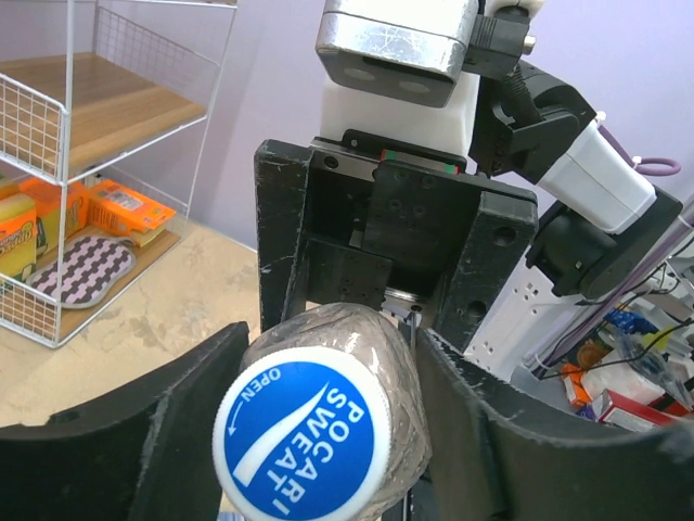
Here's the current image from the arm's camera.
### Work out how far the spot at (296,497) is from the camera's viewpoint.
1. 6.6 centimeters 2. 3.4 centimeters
1. 6.6 centimeters

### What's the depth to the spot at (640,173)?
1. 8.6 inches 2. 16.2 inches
2. 16.2 inches

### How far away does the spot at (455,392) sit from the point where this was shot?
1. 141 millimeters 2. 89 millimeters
2. 89 millimeters

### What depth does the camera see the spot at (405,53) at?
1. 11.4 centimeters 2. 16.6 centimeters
1. 11.4 centimeters

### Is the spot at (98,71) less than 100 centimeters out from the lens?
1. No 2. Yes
2. Yes

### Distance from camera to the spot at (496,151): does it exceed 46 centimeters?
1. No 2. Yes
1. No

